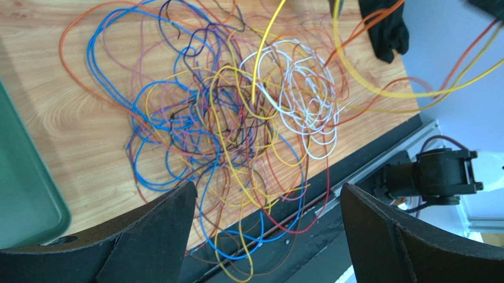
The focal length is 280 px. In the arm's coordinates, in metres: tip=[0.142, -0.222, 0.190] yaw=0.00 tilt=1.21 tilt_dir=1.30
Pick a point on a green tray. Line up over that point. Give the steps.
Green tray: at (30, 212)
Where the gripper would land: (169, 207)
Gap right in the image ≈ -0.115 m
Gap up in the image ≈ -0.010 m
Image right, in the arm's axes = (cos(yaw), sin(yaw)) = (cos(0.00), sin(0.00)) = (1.000, 0.000)
Image up, in the arm's axes = (-sin(yaw), cos(yaw)) = (0.000, 1.000)
Move = gap right × image right + gap up × image up = -0.115 × (1.000, 0.000) + (-0.010) × (0.000, 1.000) = (-0.115, -0.010) m
Target = tip + move = (0.142, -0.222) + (-0.115, -0.010) = (0.027, -0.232) m
Length of the move = √((-0.115)² + (-0.010)²) = 0.115 m
Lined up to begin with (within 0.02 m)? 0.115 ≥ 0.02, so no
